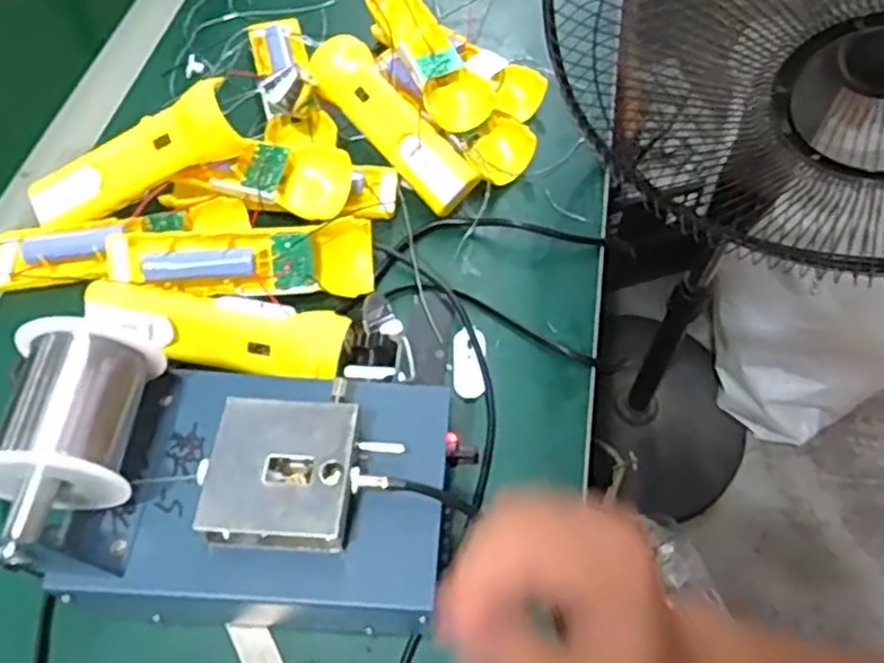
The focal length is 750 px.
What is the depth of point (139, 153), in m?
0.496
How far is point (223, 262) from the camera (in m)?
0.476
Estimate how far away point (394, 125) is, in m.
0.556
